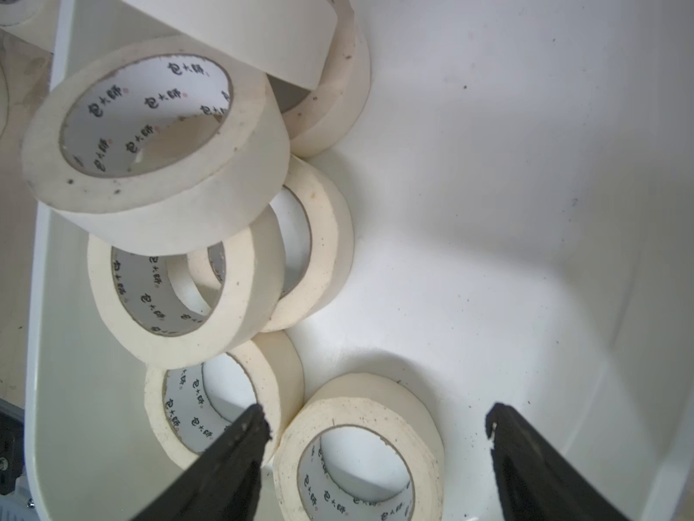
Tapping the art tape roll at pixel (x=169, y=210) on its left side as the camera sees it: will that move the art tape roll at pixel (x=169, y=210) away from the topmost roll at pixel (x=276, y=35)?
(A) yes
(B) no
(B)
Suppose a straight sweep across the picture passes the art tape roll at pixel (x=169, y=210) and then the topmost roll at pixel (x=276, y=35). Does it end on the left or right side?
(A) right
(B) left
(A)
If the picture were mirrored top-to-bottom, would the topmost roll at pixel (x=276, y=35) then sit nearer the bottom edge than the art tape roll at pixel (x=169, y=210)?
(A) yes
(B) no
(A)
